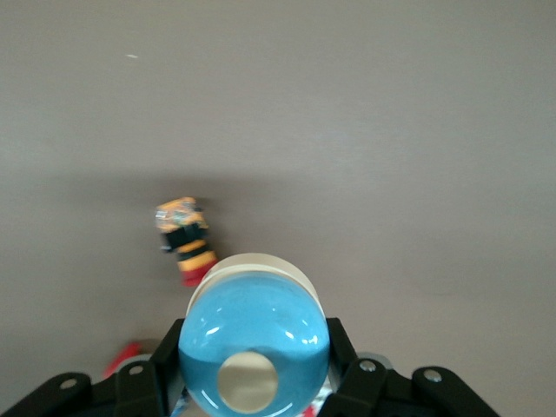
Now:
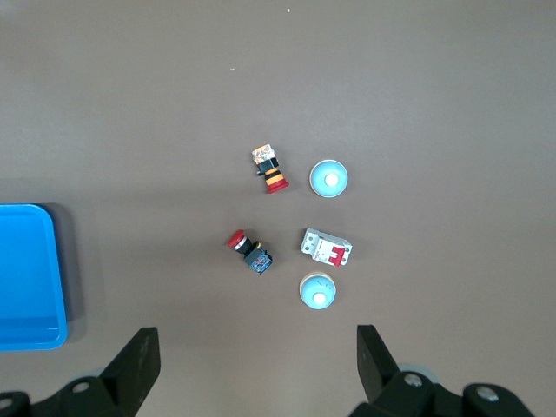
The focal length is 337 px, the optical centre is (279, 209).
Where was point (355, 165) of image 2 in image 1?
[344, 239]
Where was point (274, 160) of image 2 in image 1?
[196, 226]
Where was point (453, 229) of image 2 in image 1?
[502, 352]
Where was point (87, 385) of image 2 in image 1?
on the gripper
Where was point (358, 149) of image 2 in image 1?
[350, 212]
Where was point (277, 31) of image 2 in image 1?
out of view
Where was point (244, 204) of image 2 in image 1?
[145, 296]
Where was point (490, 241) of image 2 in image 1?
out of view
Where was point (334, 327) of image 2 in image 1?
out of view
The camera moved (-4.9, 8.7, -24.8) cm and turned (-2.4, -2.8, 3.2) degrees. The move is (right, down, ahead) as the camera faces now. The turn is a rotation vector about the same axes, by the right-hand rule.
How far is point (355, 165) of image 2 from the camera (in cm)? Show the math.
In image 1: (344, 239)
Lens distortion: small
Corrected for the turn = (344, 239) rotated by (2.4, 2.8, -3.2) degrees = (362, 221)
Parallax in y = 221 - 165 = 56 px
Pixels from centre = 221 - 209 = 12 px
Depth = (focal length * move down - pixels from centre * move ahead) / parallax = (337 * 8.7 - 12 * (-24.8)) / 56 = (2931.9 - (-297.6)) / 56 = 3229.5 / 56 = 57.7 cm
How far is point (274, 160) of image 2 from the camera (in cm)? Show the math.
In image 1: (196, 226)
Lens distortion: small
Corrected for the turn = (196, 226) rotated by (2.4, 2.8, -3.2) degrees = (214, 216)
Parallax in x = 214 - 274 = -60 px
Pixels from centre = 214 - 279 = -65 px
Depth = (focal length * move right - pixels from centre * move ahead) / parallax = (337 * (-4.9) - (-65) * (-24.8)) / (-60) = (-1651.3 - 1612) / (-60) = -3263.3 / (-60) = 54.4 cm
